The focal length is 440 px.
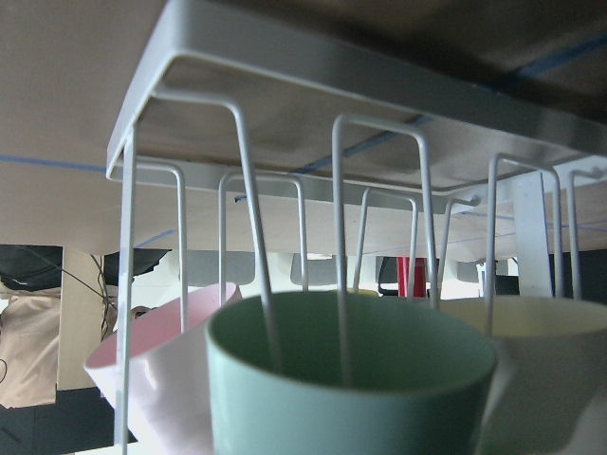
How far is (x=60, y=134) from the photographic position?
0.624 feet

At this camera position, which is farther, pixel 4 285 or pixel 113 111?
pixel 4 285

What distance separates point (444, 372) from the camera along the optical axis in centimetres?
13.1

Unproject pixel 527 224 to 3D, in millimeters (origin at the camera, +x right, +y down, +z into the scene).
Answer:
(131, -3, 259)

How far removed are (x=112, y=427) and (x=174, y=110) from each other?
1.190m

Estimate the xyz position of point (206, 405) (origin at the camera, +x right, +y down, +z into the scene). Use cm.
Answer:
(-4.1, 7.3, 18.4)

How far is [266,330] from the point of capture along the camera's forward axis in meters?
0.138

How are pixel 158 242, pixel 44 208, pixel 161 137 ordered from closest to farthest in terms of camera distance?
pixel 161 137 → pixel 44 208 → pixel 158 242

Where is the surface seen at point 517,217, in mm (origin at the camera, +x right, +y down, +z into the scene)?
(130, -8, 268)

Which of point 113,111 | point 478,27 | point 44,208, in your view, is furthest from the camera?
point 44,208

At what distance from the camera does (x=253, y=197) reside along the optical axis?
135 millimetres

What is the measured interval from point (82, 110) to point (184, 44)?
0.283 feet

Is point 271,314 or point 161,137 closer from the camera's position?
point 271,314

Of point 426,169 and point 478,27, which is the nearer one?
point 478,27

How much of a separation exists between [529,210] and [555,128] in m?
0.096

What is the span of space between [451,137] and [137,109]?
0.451ft

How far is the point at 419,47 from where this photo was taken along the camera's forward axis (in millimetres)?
129

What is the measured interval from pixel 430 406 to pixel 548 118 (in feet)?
0.442

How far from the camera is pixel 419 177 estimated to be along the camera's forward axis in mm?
273

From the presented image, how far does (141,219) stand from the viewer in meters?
0.400

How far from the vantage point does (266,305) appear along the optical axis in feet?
0.429

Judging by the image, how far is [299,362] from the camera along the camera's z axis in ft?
0.477

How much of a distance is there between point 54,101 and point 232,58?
90 millimetres
